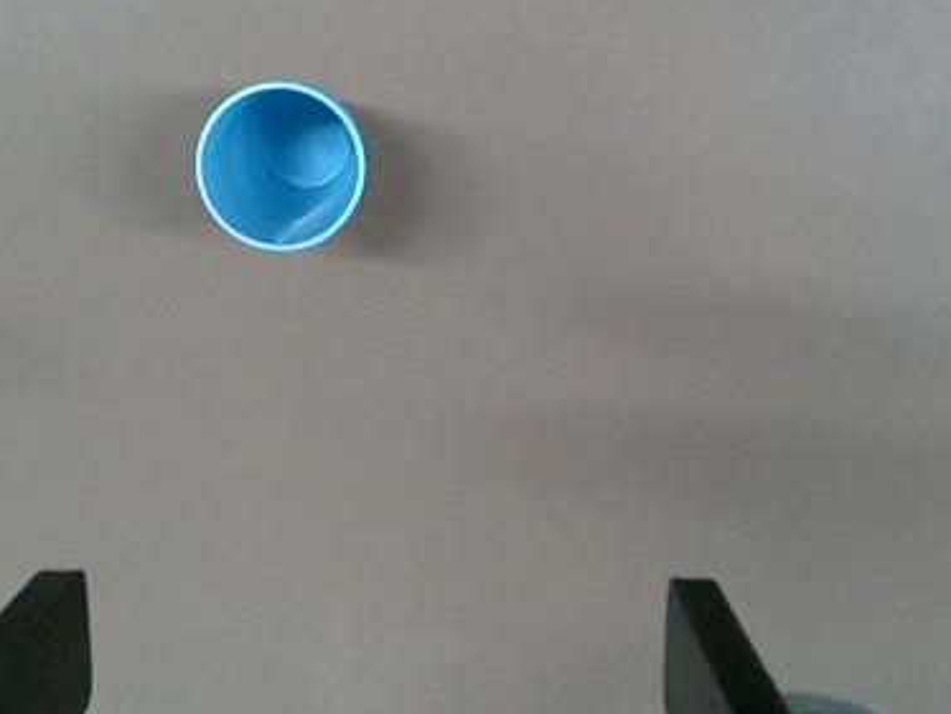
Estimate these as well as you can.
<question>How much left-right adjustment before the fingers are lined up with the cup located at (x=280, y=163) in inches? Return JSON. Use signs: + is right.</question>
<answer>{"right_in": -3.2}</answer>
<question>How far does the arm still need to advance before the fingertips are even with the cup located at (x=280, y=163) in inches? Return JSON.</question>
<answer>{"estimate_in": 15.9}</answer>
